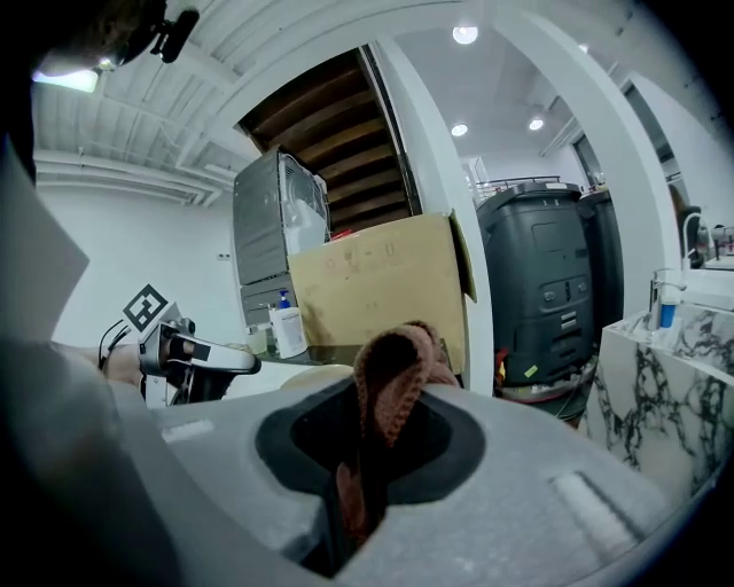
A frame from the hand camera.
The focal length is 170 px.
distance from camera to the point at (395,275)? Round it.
0.47 m.
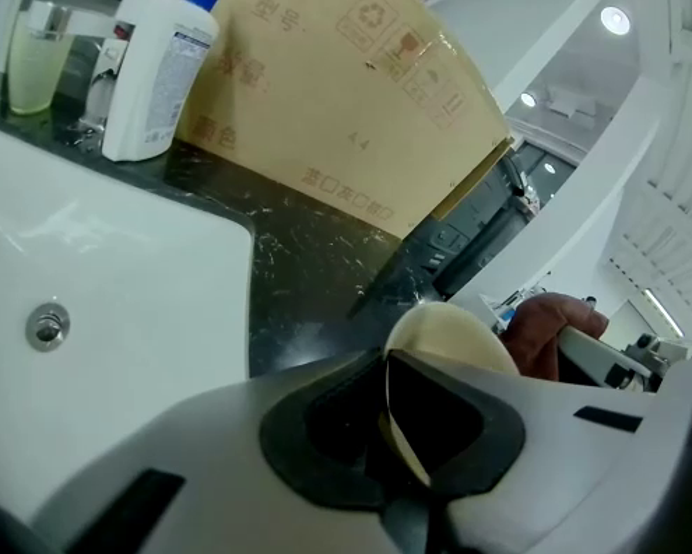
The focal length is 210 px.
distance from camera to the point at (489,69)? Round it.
0.37 m.
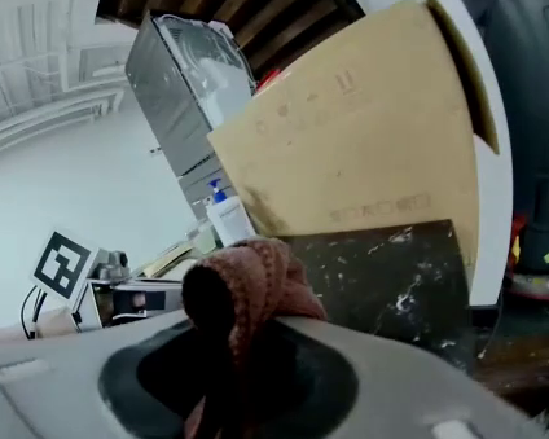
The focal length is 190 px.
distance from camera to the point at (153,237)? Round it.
2.19 m.
